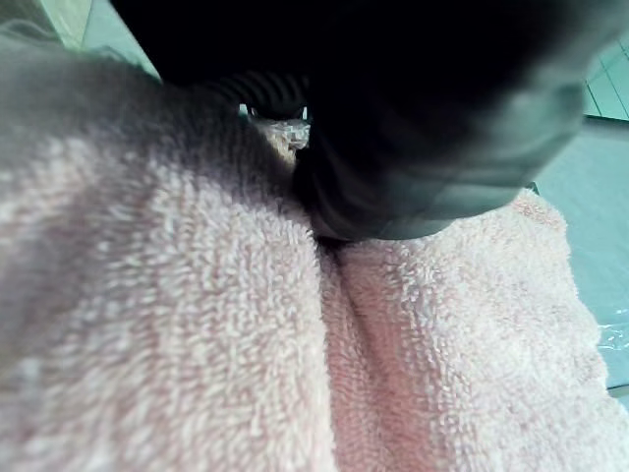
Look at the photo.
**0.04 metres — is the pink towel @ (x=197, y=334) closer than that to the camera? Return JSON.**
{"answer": false}

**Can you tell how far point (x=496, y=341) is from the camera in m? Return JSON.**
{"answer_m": 0.079}

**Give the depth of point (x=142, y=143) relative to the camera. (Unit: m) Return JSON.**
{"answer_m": 0.068}

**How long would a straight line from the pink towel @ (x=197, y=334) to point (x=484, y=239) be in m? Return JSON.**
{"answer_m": 0.088}

